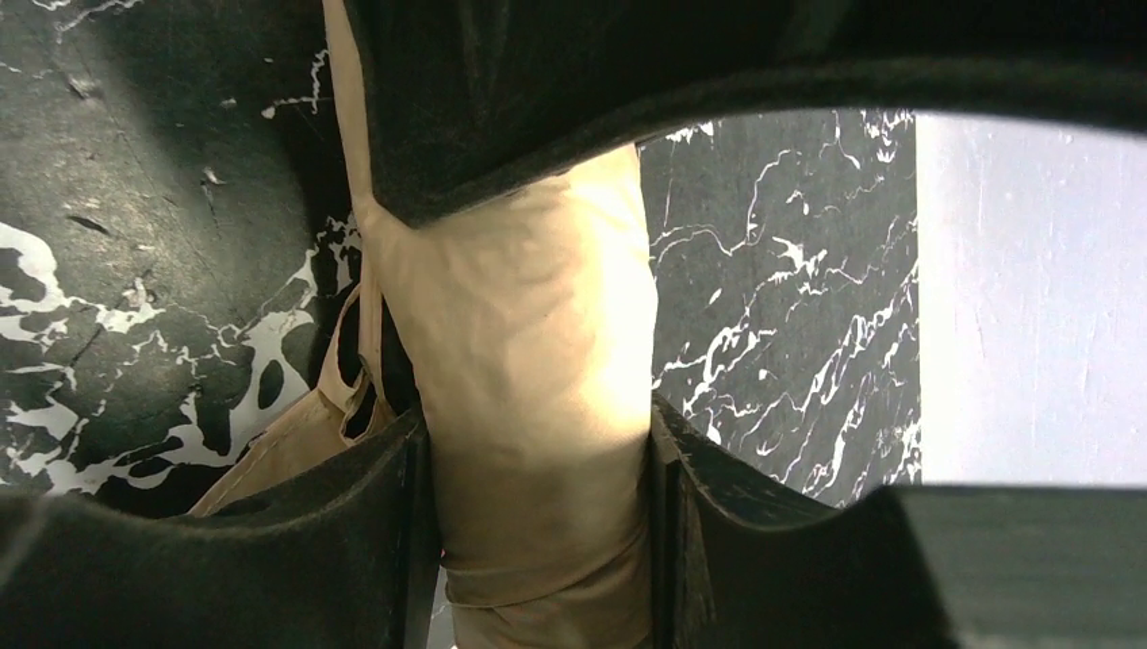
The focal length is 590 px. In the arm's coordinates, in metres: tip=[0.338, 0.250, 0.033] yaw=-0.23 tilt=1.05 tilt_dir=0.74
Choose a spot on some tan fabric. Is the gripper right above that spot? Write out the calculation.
Tan fabric: at (516, 284)
Where the gripper would land: (490, 389)
Error right in the picture: about -0.035 m (measured in the arm's xy plane; from this camera angle, the point appears right of the landing spot)
Error up in the picture: about 0.029 m
Picture right, in the arm's axes = (cos(yaw), sin(yaw)) = (cos(-0.23), sin(-0.23)) = (0.974, -0.228)
Picture up, in the arm's axes = (-sin(yaw), cos(yaw)) = (0.228, 0.974)
Move = error right * picture right + error up * picture up = -0.035 * (0.974, -0.228) + 0.029 * (0.228, 0.974) = (-0.027, 0.036) m
New position = tip + move = (0.338, 0.250) + (-0.027, 0.036) = (0.311, 0.286) m
Distance to move = sqrt((-0.027)^2 + 0.036^2) = 0.045 m
Lined up (within 0.02 m)? 0.045 >= 0.02, so no
